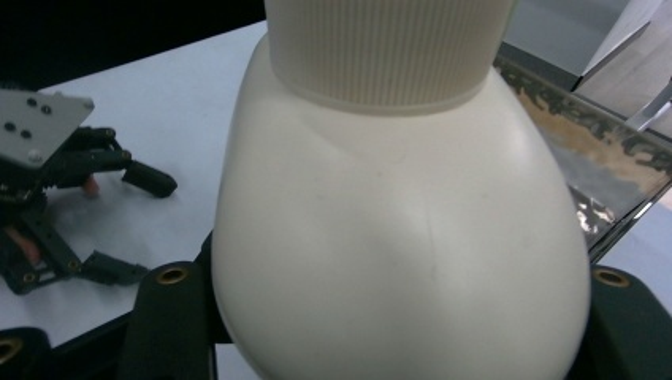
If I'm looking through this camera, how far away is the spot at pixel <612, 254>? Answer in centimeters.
Approximately 28.4 centimeters.
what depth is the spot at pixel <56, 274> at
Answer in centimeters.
About 22.1 centimeters.
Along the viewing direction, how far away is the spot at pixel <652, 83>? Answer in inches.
The depth is 60.2 inches.
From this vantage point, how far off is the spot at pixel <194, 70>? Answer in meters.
Somewhere near 0.434 meters.
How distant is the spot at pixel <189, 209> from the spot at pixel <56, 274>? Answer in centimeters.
I'd say 10.5 centimeters.
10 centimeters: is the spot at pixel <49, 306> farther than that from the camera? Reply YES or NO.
YES
